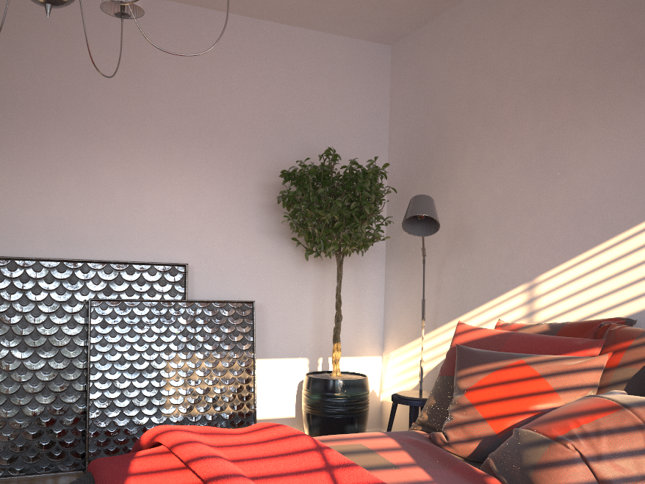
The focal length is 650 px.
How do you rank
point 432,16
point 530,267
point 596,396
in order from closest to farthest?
point 596,396
point 530,267
point 432,16

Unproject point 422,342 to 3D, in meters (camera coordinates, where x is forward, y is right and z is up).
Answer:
(3.91, 0.60, -0.61)

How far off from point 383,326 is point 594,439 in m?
3.01

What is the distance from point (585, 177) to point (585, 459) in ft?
5.79

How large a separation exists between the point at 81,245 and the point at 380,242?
208 cm

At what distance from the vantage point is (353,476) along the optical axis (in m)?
1.70

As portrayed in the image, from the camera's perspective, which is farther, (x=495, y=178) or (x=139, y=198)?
(x=139, y=198)

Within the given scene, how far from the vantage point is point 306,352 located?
4514 millimetres

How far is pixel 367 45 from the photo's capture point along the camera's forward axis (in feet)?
15.9

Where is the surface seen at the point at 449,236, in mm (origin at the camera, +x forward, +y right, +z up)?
(4126, 798, 35)

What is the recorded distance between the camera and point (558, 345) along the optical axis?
8.77 ft

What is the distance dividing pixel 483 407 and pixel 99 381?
7.53ft

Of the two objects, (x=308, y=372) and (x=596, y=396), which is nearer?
(x=596, y=396)

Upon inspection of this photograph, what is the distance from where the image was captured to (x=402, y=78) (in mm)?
4743

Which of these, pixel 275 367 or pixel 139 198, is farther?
pixel 275 367

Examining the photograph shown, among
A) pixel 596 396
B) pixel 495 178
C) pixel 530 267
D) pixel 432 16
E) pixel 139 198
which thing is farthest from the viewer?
pixel 432 16

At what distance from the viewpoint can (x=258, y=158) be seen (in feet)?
14.5

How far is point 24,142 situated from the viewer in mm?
3814

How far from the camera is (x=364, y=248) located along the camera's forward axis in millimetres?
4139

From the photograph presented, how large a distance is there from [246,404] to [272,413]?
39cm

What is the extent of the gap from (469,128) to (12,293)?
2848 mm

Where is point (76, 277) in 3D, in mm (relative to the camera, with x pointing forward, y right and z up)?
(3811, -1457, -213)

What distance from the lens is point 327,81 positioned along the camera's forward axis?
4680 millimetres
